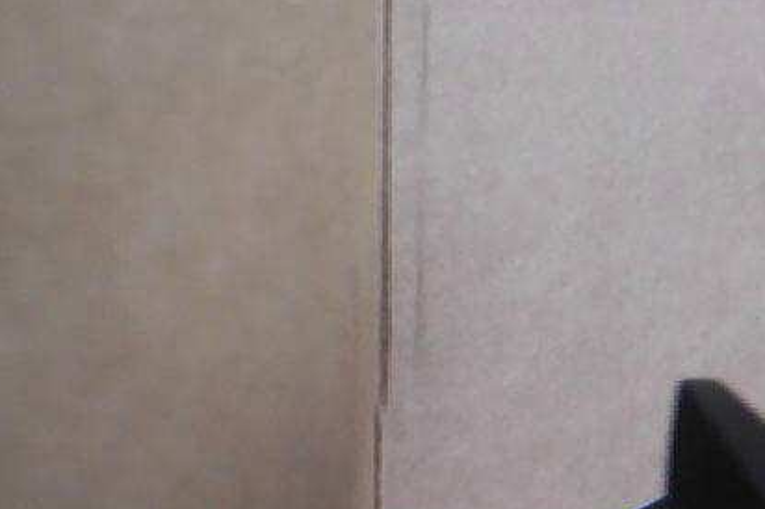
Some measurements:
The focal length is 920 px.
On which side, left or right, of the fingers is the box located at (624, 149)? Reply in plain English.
To center on the box located at (624, 149), the arm must translate right.
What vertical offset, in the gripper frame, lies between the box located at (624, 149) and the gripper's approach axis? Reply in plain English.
Aligning the fingers with the box located at (624, 149), as seen in the wrist camera, takes a vertical move of 2.1 cm up.
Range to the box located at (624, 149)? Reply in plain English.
The box located at (624, 149) appears at a camera distance of 17.8 cm.
